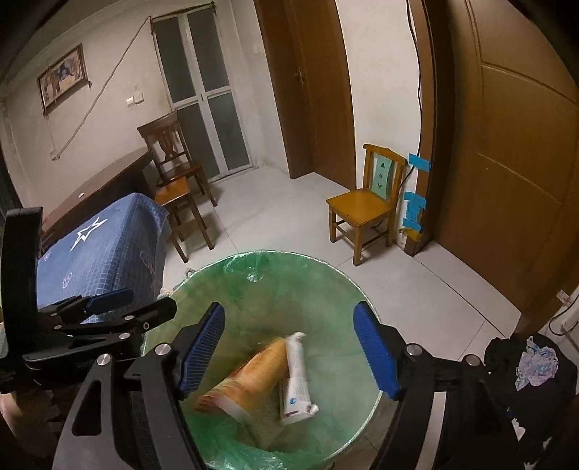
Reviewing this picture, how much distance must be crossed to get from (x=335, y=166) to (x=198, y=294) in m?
1.876

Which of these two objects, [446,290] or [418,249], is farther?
[418,249]

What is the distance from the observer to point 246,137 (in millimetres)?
2395

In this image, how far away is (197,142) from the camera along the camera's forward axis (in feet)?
7.112

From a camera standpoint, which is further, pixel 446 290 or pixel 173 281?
pixel 173 281

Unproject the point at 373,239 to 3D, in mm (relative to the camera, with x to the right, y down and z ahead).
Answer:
(488, -29, 1224)

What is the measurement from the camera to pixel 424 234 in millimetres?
1133

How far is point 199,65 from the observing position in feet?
5.436

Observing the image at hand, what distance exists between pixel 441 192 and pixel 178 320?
1.286 meters

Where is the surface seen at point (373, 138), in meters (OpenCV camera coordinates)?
(0.473, -0.592, 1.076)

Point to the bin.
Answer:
[323, 266]

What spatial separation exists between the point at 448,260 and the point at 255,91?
2.379 metres

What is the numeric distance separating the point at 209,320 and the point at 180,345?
0.87 inches

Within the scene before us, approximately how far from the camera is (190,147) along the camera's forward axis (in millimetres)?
2145

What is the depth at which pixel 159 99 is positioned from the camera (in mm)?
1619

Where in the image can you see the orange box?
(249, 376)

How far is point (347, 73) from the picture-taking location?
3.141 feet

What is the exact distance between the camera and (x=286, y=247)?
4.834 feet
